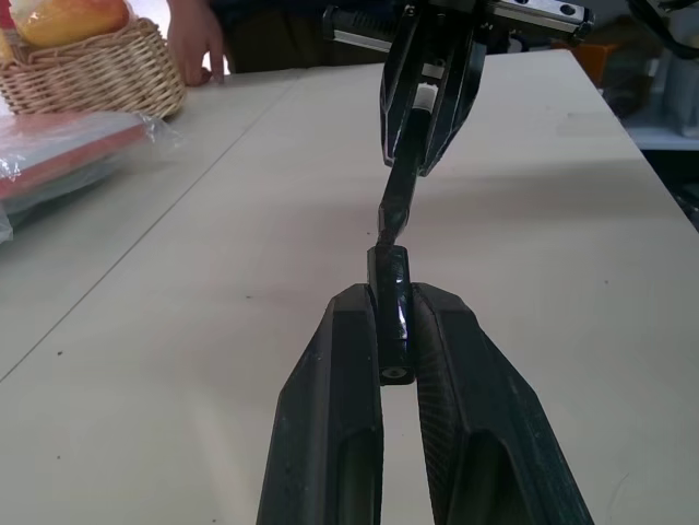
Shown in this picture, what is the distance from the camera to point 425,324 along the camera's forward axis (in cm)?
8.2

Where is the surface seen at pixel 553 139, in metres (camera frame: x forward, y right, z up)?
(0.390, 0.187, 0.113)

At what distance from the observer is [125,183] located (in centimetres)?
42.4

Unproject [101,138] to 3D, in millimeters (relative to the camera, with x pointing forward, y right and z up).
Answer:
(378, -216, 110)

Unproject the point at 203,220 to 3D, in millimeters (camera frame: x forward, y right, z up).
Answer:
(347, -115, 35)

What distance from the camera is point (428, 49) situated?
0.171 m

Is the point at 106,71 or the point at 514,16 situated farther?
the point at 106,71

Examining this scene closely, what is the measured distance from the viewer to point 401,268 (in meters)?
0.100

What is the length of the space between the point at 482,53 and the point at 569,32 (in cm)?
3.7

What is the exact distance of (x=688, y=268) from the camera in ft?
0.778

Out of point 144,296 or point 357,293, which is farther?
point 144,296

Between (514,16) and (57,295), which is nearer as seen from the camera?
(514,16)

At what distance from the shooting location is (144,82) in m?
0.502

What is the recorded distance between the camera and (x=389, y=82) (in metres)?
0.160

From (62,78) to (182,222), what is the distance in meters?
0.262

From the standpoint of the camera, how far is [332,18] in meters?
0.185

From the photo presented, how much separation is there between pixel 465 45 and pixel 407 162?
0.208 ft

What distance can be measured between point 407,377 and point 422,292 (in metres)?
0.018

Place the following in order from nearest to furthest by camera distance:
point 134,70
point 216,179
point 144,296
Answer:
point 144,296 → point 216,179 → point 134,70

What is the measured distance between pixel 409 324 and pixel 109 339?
22.0 centimetres

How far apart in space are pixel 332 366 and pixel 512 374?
2.8 cm

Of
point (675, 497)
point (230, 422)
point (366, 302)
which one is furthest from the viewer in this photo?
point (230, 422)

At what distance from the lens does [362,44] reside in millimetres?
189
